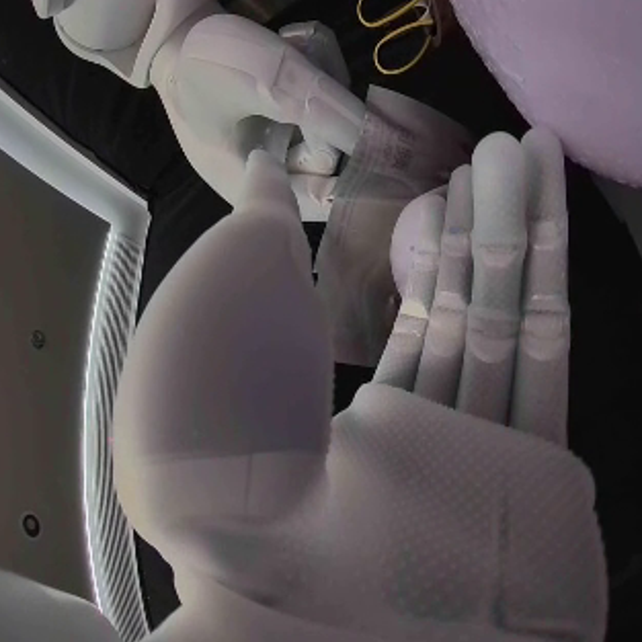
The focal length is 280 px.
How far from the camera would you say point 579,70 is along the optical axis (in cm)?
3.6

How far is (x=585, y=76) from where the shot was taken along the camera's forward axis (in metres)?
0.035

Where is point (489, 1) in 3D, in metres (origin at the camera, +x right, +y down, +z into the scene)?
(0.046, -0.070, 0.046)

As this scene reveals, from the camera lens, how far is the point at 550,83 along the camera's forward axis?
0.047 metres

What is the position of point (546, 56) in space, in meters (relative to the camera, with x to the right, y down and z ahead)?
(0.058, -0.052, 0.042)

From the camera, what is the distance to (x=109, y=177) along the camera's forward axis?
1255 mm

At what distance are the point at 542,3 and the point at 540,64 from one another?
17mm

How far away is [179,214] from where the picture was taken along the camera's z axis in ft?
4.173

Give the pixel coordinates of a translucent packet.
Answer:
[382, 161]

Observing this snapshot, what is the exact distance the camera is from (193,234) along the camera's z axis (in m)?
1.138

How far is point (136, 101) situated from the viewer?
990 mm

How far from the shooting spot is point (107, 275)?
124.7cm
